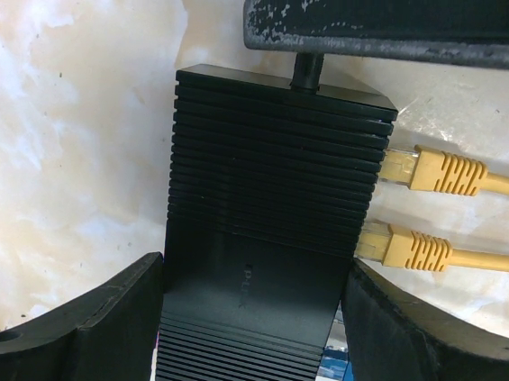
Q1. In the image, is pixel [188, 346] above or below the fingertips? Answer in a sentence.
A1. In the image, pixel [188, 346] is below the fingertips.

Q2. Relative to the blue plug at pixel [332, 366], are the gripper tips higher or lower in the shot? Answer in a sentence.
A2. The gripper tips are higher in the shot.

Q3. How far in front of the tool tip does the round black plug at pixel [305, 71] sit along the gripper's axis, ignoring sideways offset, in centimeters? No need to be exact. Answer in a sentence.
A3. The along-axis distance from the fingertips to the round black plug at pixel [305, 71] works out to 2 cm.

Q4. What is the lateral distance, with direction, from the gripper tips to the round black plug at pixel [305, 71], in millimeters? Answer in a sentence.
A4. The left-right offset of the round black plug at pixel [305, 71] with respect to the end effector is 16 mm to the right.

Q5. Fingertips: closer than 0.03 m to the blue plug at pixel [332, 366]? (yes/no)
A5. No

